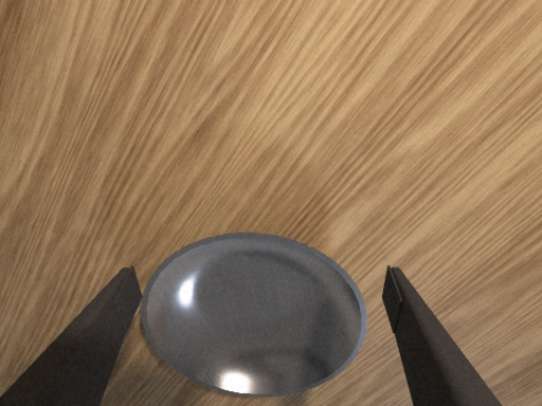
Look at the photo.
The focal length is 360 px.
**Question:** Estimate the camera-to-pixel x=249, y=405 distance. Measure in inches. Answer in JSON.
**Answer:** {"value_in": 10.5}

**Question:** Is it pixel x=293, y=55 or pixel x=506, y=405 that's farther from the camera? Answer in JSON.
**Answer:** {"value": "pixel x=506, y=405"}

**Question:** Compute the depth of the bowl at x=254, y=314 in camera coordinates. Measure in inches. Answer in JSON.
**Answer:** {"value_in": 8.6}

